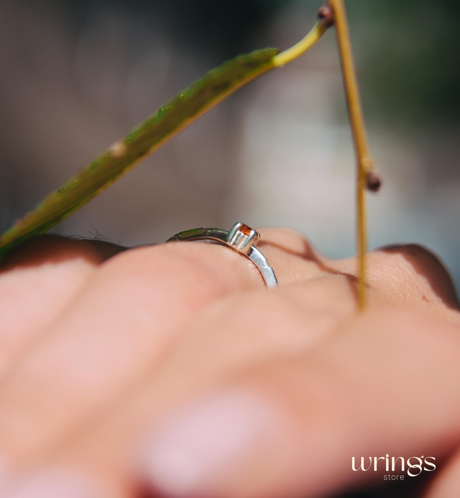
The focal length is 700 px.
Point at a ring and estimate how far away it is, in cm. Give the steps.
Position in the image: (235, 242)
Edge pixels: (181, 231), (272, 268)
Apparent size = sqrt((272 - 181)**2 + (268 - 231)**2) = 98 px
Actual size ~ 1.6 cm
Depth = focal length * actual size / apparent size = 700 * 1.6 / 98 = 11.4 cm
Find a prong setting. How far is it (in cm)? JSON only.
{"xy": [242, 237], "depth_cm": 11.0}
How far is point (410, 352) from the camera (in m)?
0.076
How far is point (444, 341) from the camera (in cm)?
7.9
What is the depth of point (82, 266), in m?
0.097
